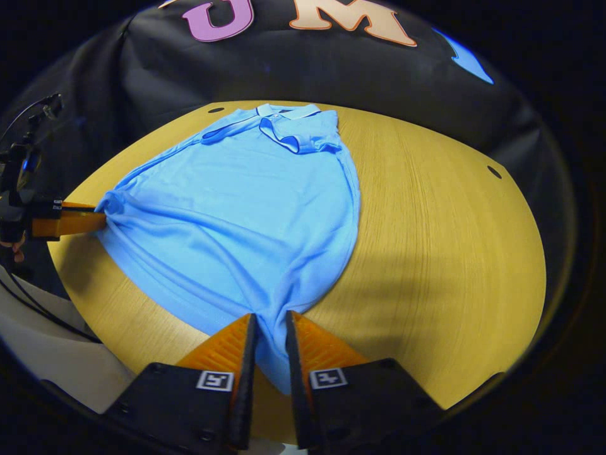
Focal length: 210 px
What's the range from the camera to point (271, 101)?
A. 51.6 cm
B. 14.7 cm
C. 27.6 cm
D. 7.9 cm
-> A. 51.6 cm
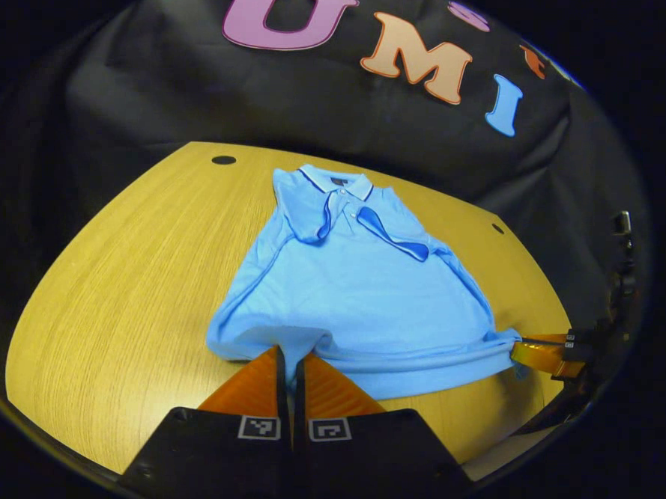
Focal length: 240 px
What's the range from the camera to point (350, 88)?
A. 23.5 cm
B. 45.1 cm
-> B. 45.1 cm
